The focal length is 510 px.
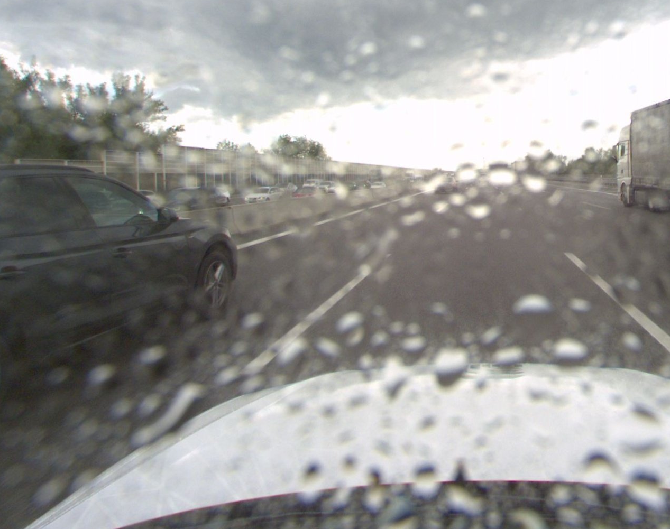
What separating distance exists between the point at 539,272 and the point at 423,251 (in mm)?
3091

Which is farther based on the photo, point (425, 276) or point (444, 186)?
point (444, 186)

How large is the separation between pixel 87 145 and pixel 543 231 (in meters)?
81.0

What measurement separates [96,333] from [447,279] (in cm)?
446

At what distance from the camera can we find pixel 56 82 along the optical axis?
3249 inches

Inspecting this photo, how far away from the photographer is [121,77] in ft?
282

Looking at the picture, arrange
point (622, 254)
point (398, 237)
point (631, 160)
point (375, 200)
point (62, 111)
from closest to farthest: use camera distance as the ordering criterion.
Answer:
point (622, 254)
point (398, 237)
point (631, 160)
point (375, 200)
point (62, 111)

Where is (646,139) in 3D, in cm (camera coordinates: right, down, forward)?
(1160, -442, 1683)

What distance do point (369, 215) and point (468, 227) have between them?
6656 mm

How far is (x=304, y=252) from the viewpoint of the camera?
11.5m

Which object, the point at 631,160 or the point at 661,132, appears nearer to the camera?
the point at 661,132

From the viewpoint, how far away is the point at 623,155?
65.9 ft

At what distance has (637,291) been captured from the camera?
19.6 ft

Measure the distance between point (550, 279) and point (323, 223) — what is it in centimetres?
1177

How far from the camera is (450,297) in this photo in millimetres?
6532

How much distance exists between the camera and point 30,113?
6626cm

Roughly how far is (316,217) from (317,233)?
5629mm

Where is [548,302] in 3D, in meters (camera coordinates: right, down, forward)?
(2.55, 0.50, 5.95)

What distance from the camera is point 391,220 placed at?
18326 millimetres

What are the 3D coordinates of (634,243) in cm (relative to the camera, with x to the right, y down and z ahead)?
(633, -30, 994)

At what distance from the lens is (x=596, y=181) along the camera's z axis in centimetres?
5825

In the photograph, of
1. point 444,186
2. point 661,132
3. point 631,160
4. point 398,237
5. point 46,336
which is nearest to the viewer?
point 46,336
